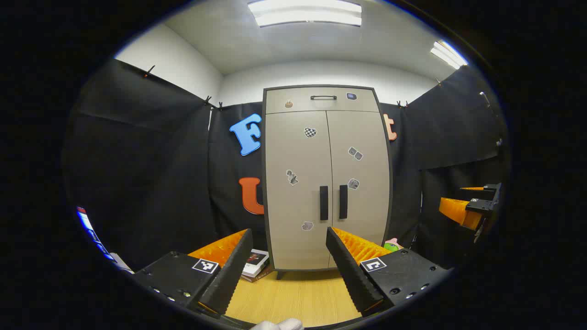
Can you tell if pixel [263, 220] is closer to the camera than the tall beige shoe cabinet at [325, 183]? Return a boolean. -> False
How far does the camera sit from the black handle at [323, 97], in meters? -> 0.547
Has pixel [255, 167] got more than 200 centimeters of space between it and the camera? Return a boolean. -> False
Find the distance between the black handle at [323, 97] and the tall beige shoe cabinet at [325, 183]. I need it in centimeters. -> 40.0
